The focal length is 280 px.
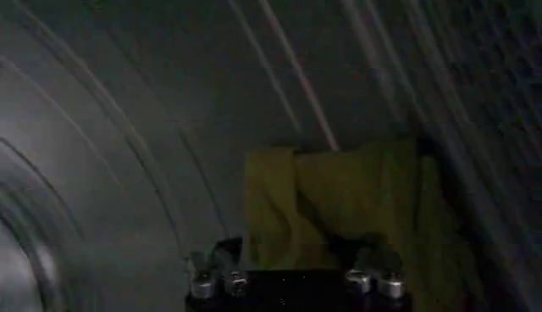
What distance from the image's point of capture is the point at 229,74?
0.495 feet

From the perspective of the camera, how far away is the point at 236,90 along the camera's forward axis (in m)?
0.153

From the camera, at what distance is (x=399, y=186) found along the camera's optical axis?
5.16 inches

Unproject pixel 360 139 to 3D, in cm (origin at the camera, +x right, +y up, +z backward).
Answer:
(4.6, 1.0, -14.5)

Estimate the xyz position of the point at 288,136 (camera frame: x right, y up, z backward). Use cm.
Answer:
(0.9, 1.3, -15.4)

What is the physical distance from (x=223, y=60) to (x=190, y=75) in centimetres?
2.2

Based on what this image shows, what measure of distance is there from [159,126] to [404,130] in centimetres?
14.0

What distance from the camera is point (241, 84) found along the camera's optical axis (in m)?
0.151

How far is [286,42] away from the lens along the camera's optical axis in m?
0.139

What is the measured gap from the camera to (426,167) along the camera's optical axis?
0.438 ft

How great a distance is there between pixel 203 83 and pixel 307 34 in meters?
0.062

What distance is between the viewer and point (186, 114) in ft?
0.543

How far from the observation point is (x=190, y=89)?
159mm

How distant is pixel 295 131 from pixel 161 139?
0.086 m
